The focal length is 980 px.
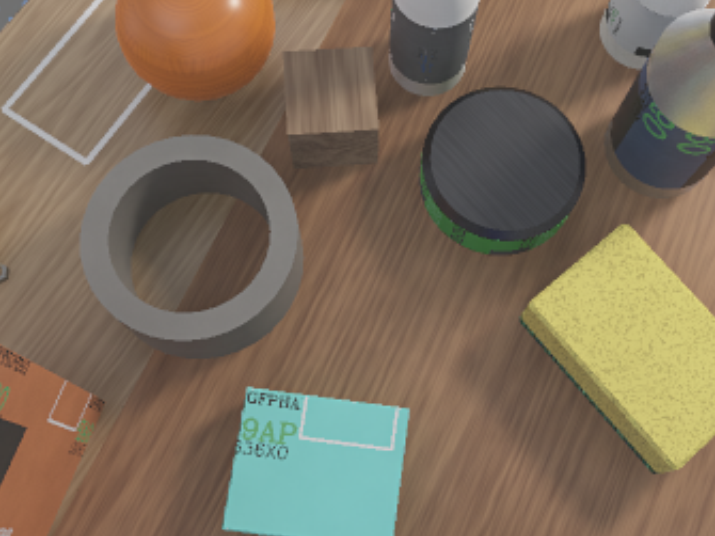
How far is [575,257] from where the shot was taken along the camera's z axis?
517 millimetres

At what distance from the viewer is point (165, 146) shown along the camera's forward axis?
48.4 cm

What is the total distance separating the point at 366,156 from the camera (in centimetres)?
52.2

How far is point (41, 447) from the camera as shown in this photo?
0.43m

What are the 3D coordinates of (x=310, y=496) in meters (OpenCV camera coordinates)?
(-0.021, 0.104, 0.460)

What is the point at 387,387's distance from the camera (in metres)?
0.50

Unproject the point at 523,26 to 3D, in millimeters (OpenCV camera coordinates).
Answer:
(96, -139, 554)

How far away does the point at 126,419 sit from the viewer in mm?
497

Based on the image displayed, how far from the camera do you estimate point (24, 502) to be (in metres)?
0.44

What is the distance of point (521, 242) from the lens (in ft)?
1.61

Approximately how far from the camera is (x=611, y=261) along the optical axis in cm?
47.9
